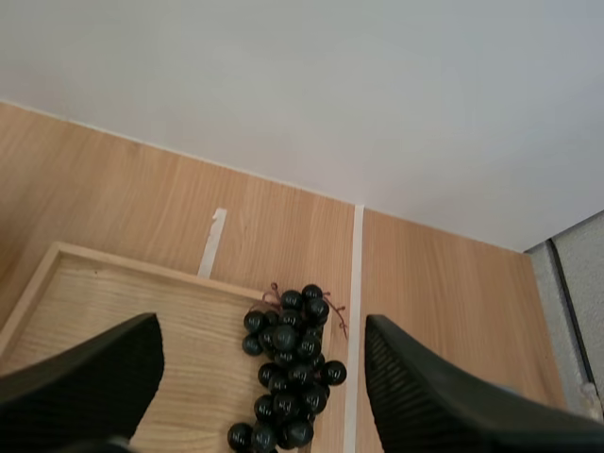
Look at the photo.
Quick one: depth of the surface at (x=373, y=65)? The camera is 0.298 metres from the surface at (x=373, y=65).
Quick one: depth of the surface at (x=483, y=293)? The camera is 0.463 metres from the surface at (x=483, y=293).
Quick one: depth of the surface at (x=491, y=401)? The camera is 0.063 metres from the surface at (x=491, y=401).
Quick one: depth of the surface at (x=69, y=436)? The camera is 0.072 metres from the surface at (x=69, y=436).
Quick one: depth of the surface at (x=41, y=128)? The camera is 0.386 metres from the surface at (x=41, y=128).
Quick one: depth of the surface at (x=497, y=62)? The camera is 0.282 metres from the surface at (x=497, y=62).
